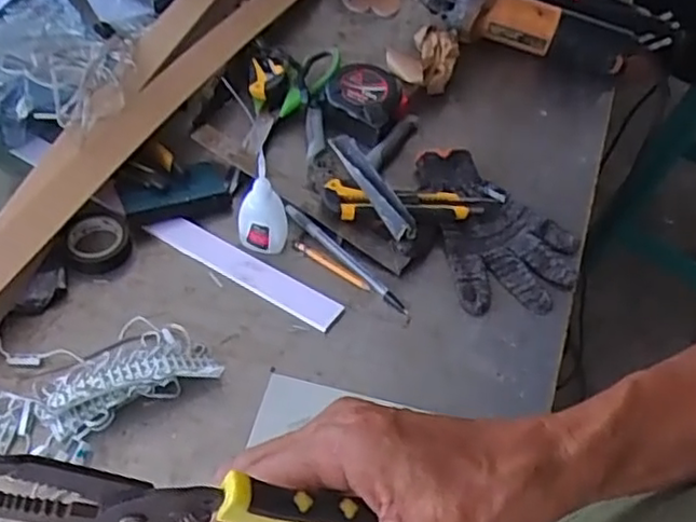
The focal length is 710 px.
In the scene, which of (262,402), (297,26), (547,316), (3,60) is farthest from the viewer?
(297,26)

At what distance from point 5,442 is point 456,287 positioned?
15.42 inches

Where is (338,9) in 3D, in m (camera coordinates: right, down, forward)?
(-0.012, -0.319, 0.900)

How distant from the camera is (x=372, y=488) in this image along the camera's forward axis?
0.249m

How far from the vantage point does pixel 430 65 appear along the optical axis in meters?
0.790

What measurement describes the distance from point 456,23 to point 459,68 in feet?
0.175

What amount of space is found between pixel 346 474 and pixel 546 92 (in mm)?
686

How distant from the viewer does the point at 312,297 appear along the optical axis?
63.2cm

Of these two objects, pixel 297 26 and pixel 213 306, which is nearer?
pixel 213 306

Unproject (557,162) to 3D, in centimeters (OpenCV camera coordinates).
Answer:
(22.3, -10.5, 75.7)

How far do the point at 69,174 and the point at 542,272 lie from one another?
17.33 inches

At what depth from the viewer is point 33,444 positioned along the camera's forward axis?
1.749ft

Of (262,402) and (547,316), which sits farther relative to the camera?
(547,316)

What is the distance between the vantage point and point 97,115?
663mm

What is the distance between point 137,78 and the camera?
2.321 ft

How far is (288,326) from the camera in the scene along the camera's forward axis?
2.013 feet

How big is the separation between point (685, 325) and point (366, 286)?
1.223 m

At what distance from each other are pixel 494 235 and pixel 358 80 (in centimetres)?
22.1

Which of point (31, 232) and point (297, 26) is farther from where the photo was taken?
point (297, 26)

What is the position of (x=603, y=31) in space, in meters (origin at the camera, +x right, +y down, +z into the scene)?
(0.300, -0.269, 0.834)

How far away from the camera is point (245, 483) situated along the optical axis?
231 mm

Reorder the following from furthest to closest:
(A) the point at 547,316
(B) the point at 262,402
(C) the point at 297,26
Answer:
(C) the point at 297,26 > (A) the point at 547,316 > (B) the point at 262,402

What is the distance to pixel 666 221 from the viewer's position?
5.821ft
